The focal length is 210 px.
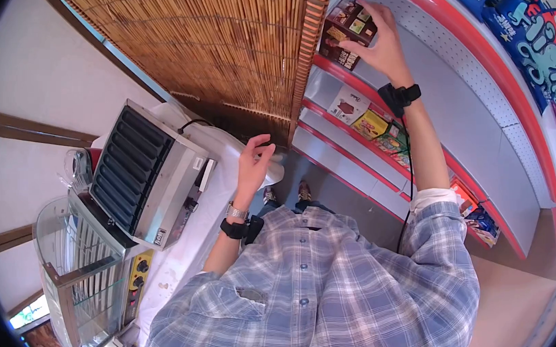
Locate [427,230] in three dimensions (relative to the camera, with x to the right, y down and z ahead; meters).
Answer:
(0.226, 0.092, 0.252)

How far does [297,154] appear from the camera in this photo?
1.54 meters

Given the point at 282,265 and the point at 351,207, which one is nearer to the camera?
the point at 282,265

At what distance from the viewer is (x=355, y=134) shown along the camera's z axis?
722 mm

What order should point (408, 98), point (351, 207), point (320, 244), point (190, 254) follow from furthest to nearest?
point (351, 207), point (190, 254), point (320, 244), point (408, 98)

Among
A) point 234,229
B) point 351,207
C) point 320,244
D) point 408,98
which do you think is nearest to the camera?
point 408,98

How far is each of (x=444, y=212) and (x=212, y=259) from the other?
45.6cm

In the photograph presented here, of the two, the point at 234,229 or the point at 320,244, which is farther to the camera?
the point at 234,229

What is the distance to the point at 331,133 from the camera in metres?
1.00

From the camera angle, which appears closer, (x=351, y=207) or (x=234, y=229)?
(x=234, y=229)

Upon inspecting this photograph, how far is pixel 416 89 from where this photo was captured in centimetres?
29.1

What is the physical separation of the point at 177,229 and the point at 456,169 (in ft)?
2.70

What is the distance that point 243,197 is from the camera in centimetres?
42.9

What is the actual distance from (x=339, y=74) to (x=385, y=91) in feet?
0.48

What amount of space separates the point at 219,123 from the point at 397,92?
762 millimetres

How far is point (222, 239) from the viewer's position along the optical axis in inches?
16.78

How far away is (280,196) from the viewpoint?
153.1 centimetres

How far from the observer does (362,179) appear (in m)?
1.37

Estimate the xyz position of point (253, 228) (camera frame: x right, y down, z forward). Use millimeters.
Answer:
(-55, 125, 465)

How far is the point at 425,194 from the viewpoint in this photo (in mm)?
311

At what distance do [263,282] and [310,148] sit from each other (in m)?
1.31

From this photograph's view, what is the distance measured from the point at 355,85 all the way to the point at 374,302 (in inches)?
17.49

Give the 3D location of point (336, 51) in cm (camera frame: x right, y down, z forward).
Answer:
(11.8, -25.1, 36.7)
